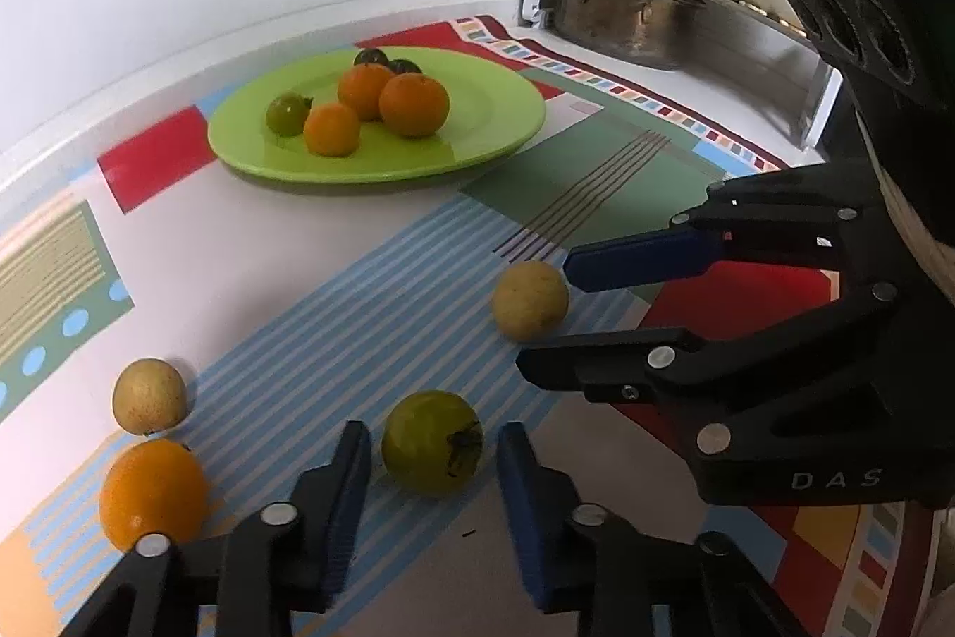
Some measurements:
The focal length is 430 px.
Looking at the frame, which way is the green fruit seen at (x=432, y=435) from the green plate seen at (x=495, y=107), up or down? down
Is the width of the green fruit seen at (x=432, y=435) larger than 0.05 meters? no
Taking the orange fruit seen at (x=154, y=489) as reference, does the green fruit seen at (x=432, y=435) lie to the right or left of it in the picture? right
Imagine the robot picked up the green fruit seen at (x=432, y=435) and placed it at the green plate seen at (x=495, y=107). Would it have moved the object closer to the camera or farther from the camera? farther
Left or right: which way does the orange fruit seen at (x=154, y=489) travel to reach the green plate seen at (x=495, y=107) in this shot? right
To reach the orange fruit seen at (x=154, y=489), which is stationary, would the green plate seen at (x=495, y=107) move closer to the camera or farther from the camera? closer
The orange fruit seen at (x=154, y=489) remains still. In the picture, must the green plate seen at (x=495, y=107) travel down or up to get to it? down
